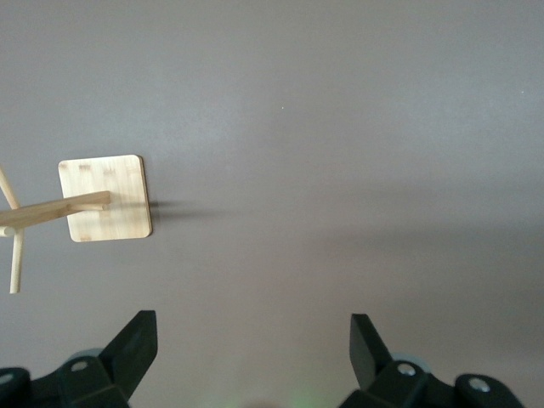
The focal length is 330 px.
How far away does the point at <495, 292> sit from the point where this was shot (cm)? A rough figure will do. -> 65 cm
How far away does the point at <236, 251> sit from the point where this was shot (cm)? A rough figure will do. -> 65 cm
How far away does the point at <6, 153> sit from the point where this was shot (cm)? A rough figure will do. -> 63 cm
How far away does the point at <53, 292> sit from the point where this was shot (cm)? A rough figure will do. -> 67 cm
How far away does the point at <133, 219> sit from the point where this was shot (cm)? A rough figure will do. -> 64 cm
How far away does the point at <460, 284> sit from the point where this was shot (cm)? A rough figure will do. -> 65 cm
